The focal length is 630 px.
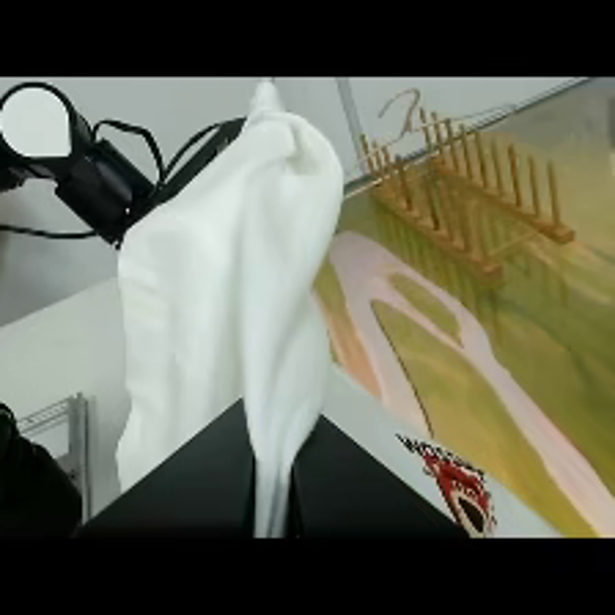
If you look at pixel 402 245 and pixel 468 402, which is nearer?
pixel 468 402

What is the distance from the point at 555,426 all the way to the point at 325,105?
85.9 cm

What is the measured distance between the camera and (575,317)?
0.703m

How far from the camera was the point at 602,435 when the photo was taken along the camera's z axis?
1.844 feet

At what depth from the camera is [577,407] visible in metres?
0.596

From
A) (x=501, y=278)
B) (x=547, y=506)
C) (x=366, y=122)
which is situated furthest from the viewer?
(x=366, y=122)

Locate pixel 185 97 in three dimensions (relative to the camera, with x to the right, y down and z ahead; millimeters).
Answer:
(-147, -439, 1131)

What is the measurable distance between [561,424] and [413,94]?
866mm

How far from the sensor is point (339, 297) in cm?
89.6

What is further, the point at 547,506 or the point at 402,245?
the point at 402,245

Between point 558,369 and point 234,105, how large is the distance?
0.772 meters

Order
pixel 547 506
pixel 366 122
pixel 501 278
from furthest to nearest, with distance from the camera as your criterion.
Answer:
pixel 366 122 → pixel 501 278 → pixel 547 506

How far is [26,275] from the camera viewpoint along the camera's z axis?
1224 mm

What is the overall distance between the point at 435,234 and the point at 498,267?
0.491 feet

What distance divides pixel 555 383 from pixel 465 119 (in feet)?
2.648

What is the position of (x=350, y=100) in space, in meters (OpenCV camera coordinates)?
(0.162, -0.473, 1.233)

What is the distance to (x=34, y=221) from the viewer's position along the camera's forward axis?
1180 millimetres

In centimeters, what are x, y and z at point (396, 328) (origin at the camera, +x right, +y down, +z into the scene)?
(16.3, -1.7, 79.3)

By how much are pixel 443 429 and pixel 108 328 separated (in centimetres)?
61.8

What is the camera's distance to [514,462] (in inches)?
22.31

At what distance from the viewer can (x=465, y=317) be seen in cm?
76.8

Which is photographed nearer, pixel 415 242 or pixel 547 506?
pixel 547 506

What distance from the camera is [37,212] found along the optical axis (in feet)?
3.848
